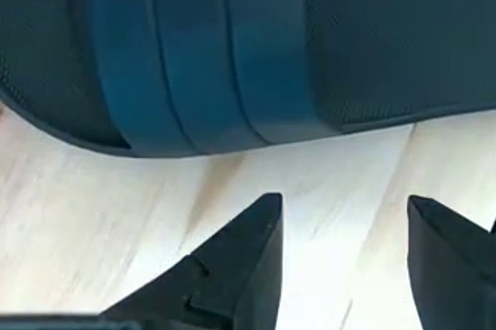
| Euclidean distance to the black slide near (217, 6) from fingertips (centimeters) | 8 |
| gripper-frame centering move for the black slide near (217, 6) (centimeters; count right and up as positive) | [-4, 4] |
